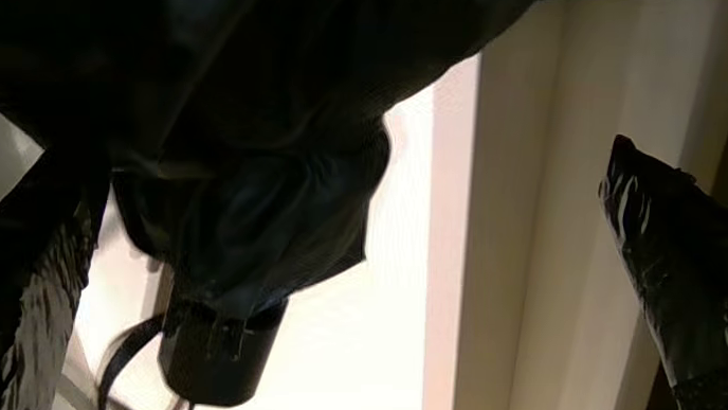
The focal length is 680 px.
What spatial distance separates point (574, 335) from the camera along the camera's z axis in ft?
0.862

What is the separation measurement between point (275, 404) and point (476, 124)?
148 mm

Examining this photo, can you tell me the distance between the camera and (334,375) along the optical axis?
11.59 inches

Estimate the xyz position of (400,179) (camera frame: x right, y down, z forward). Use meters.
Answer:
(0.012, -0.009, 0.246)

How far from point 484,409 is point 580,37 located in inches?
7.37

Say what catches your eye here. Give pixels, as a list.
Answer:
- umbrella [251,21]

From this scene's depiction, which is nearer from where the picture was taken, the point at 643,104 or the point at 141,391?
the point at 643,104

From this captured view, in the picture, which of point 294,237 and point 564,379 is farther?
point 564,379

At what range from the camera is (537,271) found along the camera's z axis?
0.932ft

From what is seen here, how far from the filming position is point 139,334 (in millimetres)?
250

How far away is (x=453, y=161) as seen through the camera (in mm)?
249

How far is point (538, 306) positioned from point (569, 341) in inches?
0.99

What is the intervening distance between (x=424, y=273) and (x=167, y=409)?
0.121 m

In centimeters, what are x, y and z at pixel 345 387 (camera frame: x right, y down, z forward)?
(-0.9, 8.0, 30.1)

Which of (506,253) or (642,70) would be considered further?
(506,253)

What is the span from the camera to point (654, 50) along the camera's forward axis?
0.626 feet

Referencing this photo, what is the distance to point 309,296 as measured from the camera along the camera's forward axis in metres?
0.265

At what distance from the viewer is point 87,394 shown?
0.851 feet
